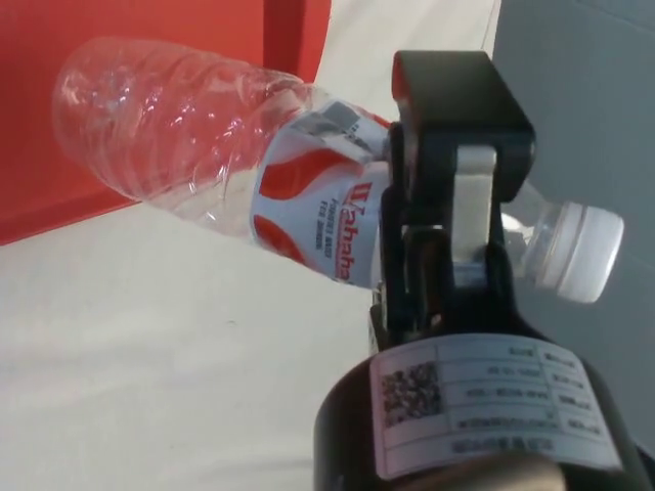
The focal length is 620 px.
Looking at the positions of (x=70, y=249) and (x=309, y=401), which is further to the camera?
(x=309, y=401)

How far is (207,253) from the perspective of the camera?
51.5 cm

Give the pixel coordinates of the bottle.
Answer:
(234, 169)

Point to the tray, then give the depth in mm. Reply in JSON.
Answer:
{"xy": [154, 18], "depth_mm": 375}

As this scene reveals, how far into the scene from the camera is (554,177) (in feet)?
4.067

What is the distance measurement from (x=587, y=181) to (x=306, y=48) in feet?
2.984

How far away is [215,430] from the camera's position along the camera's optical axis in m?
0.669

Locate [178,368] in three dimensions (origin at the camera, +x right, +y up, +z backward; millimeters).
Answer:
(-138, -103, -573)

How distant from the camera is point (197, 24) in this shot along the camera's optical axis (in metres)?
0.394

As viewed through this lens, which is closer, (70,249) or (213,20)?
(213,20)

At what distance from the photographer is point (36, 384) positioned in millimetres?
477

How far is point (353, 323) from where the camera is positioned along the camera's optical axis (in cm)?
72.7

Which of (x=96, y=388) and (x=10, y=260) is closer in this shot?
(x=10, y=260)

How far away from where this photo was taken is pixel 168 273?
500 millimetres

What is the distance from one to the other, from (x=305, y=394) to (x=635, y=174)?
0.729 m

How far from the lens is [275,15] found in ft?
1.369

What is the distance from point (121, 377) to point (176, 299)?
3.32 inches

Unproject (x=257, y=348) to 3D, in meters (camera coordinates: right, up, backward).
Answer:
(-0.073, -0.094, -0.634)

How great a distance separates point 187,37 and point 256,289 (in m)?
0.253
